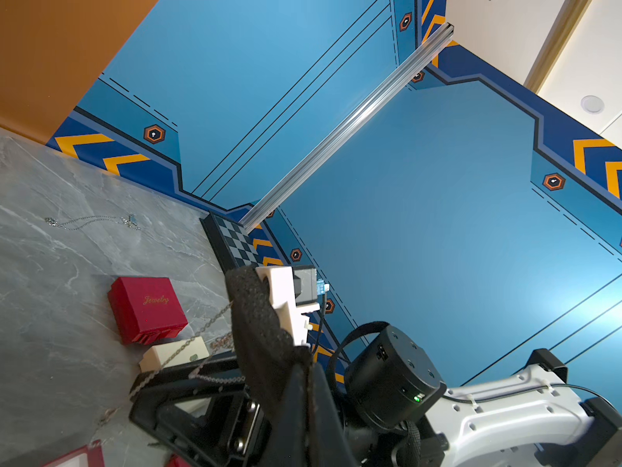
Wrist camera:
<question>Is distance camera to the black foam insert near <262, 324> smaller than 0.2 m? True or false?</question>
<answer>true</answer>
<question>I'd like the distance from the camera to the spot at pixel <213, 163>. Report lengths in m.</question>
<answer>0.73 m</answer>
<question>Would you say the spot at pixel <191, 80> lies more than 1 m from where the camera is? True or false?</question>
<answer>false</answer>
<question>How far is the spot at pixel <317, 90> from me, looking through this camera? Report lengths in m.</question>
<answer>0.74 m</answer>
